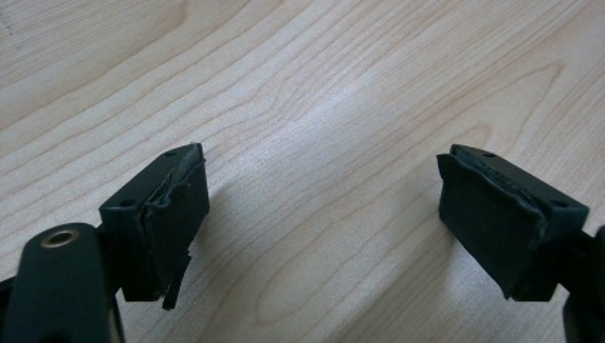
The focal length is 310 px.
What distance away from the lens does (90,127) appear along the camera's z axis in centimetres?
11.4

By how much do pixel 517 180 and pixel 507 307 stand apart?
0.154 feet

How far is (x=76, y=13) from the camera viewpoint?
13.9 centimetres

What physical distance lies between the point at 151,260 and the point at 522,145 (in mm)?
125

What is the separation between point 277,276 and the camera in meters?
0.092

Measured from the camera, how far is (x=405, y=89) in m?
0.122

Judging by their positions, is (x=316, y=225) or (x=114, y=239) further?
(x=316, y=225)

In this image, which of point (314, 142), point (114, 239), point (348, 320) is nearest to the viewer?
point (114, 239)

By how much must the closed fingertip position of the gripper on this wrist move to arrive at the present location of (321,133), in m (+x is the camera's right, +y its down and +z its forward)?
(0.002, -0.009, 0.006)

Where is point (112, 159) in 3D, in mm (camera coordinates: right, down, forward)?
(-67, -4, 109)

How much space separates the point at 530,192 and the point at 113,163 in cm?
12.1

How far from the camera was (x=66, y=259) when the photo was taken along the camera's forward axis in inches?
2.20

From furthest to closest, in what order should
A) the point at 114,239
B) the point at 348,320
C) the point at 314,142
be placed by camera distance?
the point at 314,142
the point at 348,320
the point at 114,239

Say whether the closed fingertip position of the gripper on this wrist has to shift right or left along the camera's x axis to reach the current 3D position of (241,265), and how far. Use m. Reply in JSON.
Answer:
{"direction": "left", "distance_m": 0.023}

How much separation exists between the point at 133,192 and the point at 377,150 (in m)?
0.078

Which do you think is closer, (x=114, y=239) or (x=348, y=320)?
(x=114, y=239)

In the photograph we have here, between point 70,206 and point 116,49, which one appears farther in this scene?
point 116,49

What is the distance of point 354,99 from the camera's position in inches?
4.73

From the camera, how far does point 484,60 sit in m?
0.129

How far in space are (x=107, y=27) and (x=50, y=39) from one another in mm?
24

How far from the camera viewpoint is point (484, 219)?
7.1 centimetres

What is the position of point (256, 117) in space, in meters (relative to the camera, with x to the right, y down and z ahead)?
(-0.017, -0.020, 0.116)

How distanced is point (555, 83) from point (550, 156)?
0.036 metres

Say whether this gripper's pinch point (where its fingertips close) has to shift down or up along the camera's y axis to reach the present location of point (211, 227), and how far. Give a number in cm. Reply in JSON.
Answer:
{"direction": "down", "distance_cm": 2.3}

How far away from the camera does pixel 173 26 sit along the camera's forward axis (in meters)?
0.136

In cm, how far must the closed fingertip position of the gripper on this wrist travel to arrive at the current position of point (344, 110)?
2.4

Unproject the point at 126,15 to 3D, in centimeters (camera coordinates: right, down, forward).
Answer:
(-8.0, -7.1, 13.9)
